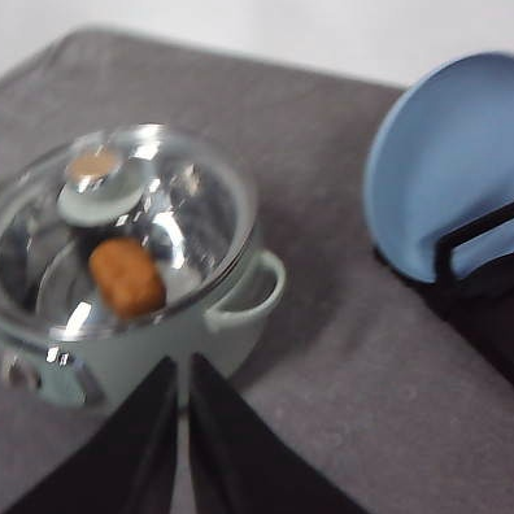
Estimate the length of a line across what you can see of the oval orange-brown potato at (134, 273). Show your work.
Real size ≈ 5.1 cm
Opposite edges: (100, 289), (154, 264)
Size in pixels = √((154 − 100)² + (289 − 264)²) = 60 px
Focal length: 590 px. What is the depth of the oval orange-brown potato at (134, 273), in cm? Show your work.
Distance = focal length × real size ÷ size in pixels = 590 × 5.1 ÷ 60 = 50.1 cm
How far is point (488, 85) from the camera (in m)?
0.483
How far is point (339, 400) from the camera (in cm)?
48.0
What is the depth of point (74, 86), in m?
0.936
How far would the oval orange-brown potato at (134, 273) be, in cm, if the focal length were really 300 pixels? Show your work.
Distance = focal length × real size ÷ size in pixels = 300 × 5.1 ÷ 60 = 25.5 cm
